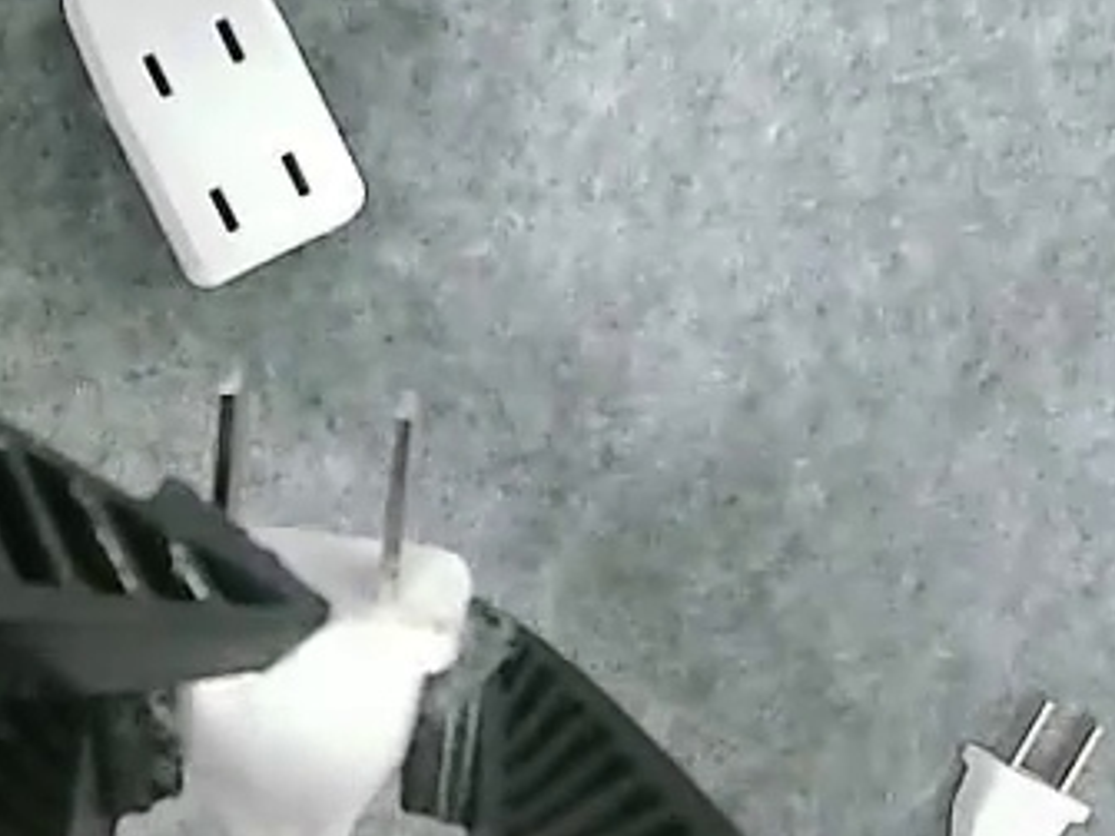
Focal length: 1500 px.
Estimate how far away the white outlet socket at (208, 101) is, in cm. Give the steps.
Physical span: about 3.1 cm
Edge pixels: (122, 145), (300, 56)
Span in pixels = sqrt((300 - 122)^2 + (145 - 56)^2) = 199 px
Depth = focal length * physical span / span in pixels = 1500 * 3.1 / 199 = 23.4 cm
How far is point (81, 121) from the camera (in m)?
0.248
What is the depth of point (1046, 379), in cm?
29.5
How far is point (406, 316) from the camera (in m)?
0.264
